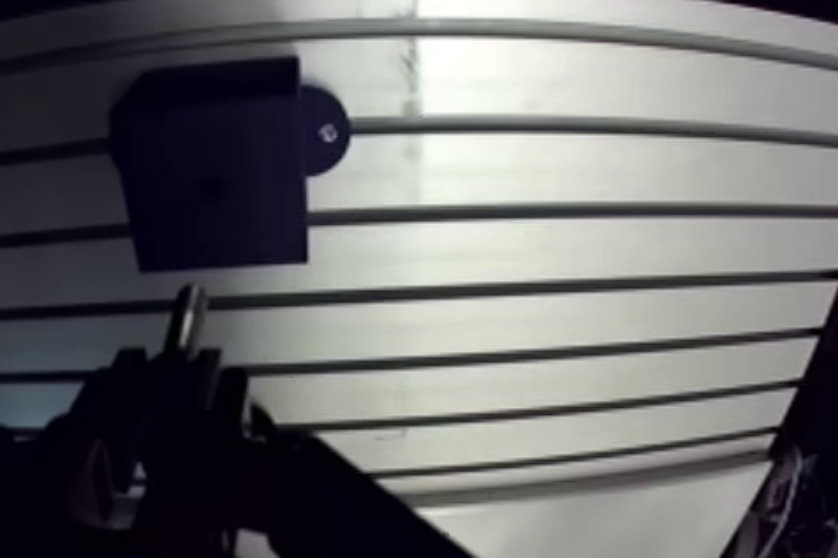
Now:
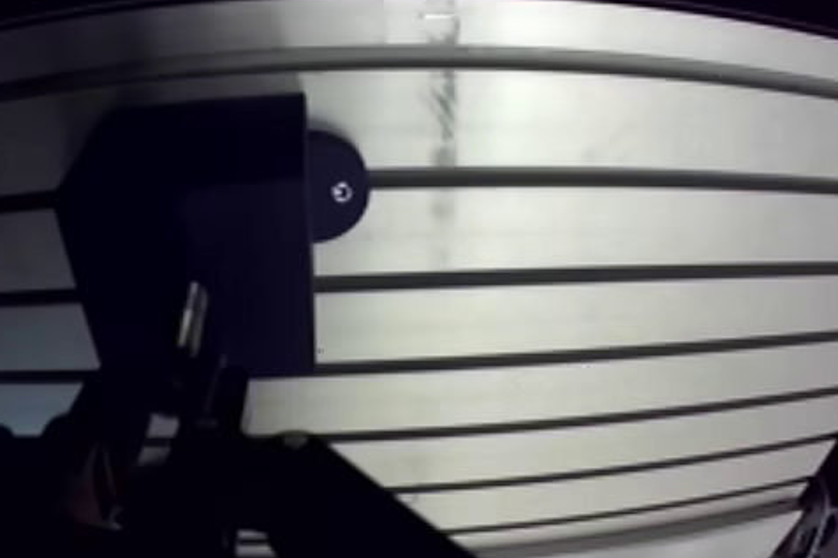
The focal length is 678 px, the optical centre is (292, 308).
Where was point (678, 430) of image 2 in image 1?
[641, 367]
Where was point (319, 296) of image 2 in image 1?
[311, 228]
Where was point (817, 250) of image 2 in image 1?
[749, 193]
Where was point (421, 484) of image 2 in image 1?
[404, 418]
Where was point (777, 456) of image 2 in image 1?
[742, 402]
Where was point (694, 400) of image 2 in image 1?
[651, 336]
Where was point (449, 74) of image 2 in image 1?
[412, 41]
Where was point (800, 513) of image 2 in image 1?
[770, 464]
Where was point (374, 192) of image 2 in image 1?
[354, 138]
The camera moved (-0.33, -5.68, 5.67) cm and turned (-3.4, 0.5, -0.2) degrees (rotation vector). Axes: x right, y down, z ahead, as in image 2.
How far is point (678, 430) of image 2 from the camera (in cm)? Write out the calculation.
In image 1: (641, 367)
Lens distortion: too large to triangulate
Depth: about 35.4 cm
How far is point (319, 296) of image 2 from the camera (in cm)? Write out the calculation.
In image 1: (311, 228)
Lens distortion: small
With the camera's turn undone = (311, 228) rotated by (3.4, -0.5, 0.2) degrees = (306, 187)
Disparity in y = 187 - 296 = -109 px
Pixels from centre = 187 - 308 = -121 px
Depth = (focal length * move down - pixels from centre * move ahead) / disparity = (678 * (-5.68) - (-121) * 5.67) / (-109) = (-3851.04 - (-686.07)) / (-109) = -3164.97 / (-109) = 29.0 cm
